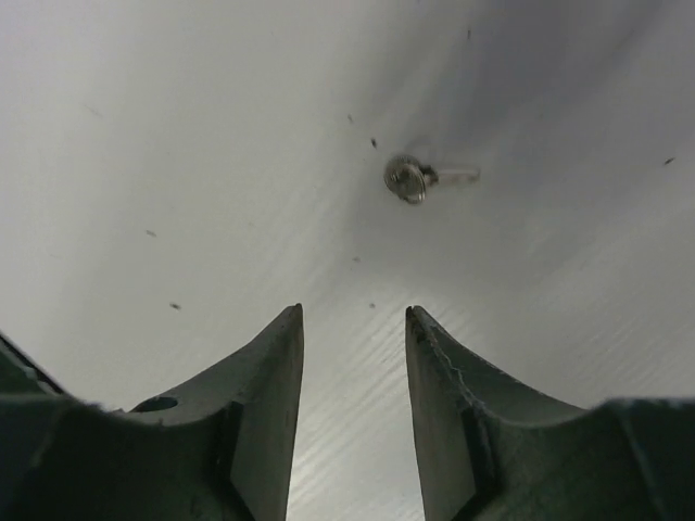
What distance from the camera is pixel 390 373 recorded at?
203mm

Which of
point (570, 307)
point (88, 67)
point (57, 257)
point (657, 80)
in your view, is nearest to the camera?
point (657, 80)

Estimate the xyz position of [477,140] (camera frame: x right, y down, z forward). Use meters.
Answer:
(0.047, -0.043, 0.169)

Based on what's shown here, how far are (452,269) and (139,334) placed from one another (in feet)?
0.52

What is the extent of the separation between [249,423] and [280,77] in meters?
0.15

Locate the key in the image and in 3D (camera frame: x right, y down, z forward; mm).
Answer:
[411,177], at (24, -32, 178)

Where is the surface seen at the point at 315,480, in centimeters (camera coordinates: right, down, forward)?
(-1.5, 10.8, 22.9)

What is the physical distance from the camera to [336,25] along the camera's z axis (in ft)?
0.56

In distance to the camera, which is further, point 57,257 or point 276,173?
point 57,257

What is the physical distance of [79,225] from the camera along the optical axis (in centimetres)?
22.7

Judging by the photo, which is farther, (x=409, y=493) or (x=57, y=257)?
(x=57, y=257)

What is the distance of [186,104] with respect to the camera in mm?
196

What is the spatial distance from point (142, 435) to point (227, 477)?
0.87 inches

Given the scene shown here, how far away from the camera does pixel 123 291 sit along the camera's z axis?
230 millimetres

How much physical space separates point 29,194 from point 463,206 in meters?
0.21

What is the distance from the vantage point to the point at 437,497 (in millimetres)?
92

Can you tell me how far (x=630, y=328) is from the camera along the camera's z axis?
171 mm

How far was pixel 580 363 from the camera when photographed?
17.9 centimetres
